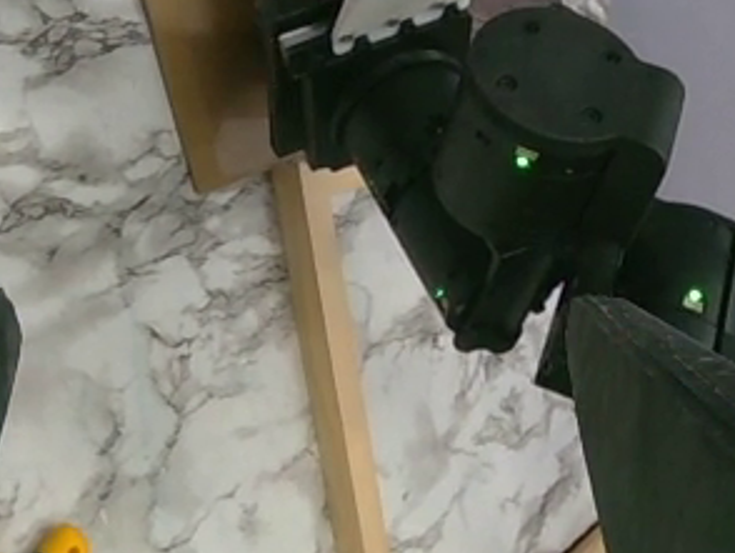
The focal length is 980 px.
> The surface at column 206, row 201 — depth?
A. 1439 millimeters B. 824 millimeters C. 472 millimeters
C
> The surface at column 633, row 476 — depth?
A. 51 millimeters B. 122 millimeters C. 79 millimeters
B
> The surface at column 288, row 208 — depth?
A. 507 millimeters B. 911 millimeters
A
> The surface at column 583, row 531 — depth?
A. 488 millimeters B. 1203 millimeters C. 310 millimeters D. 766 millimeters
D
> The surface at column 173, row 431 — depth?
A. 53 millimeters B. 220 millimeters C. 108 millimeters D. 451 millimeters
D
